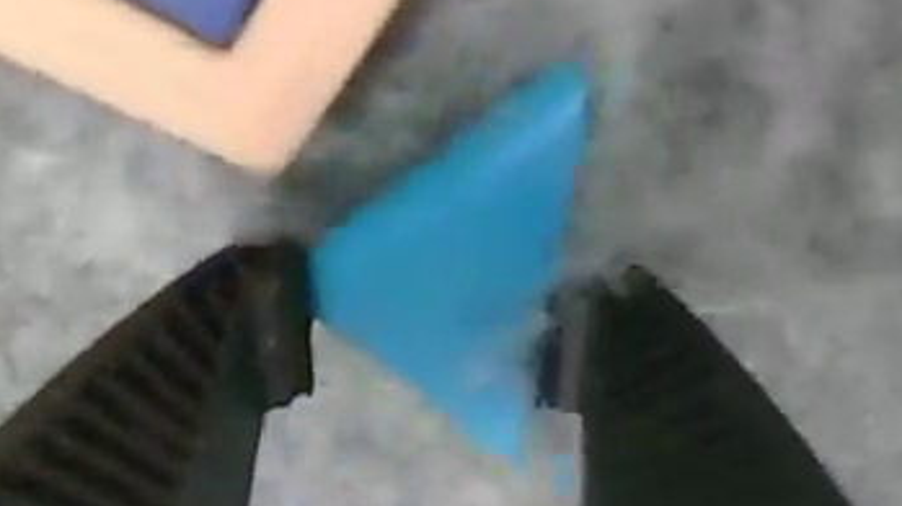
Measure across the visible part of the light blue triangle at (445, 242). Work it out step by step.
Physical span ~ 2.2 cm
Opposite edges: (341, 223), (557, 264)
Span in the image = sqrt((557 - 341)**2 + (264 - 223)**2) = 220 px
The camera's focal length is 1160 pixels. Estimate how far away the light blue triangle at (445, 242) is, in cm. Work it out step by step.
Distance from the camera = focal length * physical span / span in the image = 1160 * 2.2 / 220 = 11.6 cm
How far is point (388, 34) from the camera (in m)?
0.11
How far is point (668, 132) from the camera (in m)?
0.11
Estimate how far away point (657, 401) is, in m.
0.10
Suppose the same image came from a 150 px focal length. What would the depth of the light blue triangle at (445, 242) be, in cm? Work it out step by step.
Distance from the camera = focal length * physical span / span in the image = 150 * 2.2 / 220 = 1.5 cm
